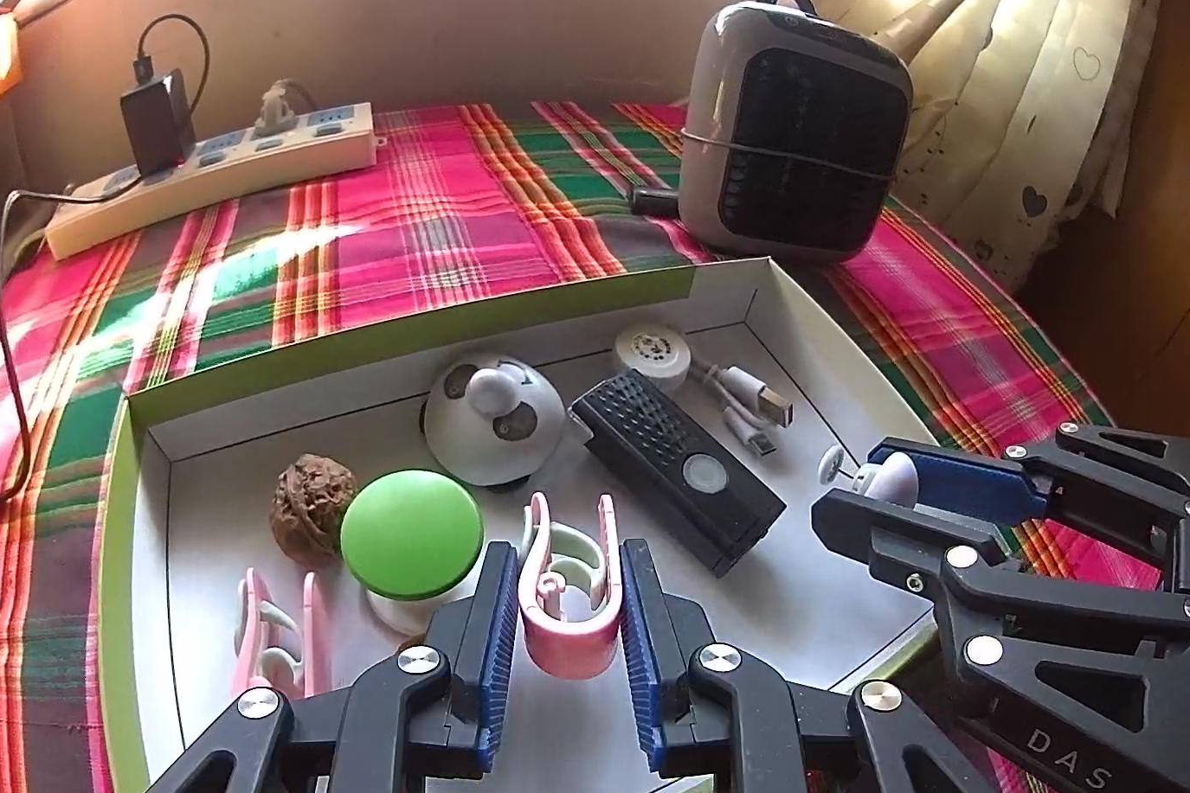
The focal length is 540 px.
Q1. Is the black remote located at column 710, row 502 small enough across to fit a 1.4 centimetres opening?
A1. No.

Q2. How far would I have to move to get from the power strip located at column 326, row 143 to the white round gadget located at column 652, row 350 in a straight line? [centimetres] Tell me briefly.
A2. It comes to 25.1 centimetres.

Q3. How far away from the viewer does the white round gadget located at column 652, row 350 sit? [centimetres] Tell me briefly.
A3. About 17.8 centimetres.

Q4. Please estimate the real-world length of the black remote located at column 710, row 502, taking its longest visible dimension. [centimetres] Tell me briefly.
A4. Estimated 6.4 centimetres.

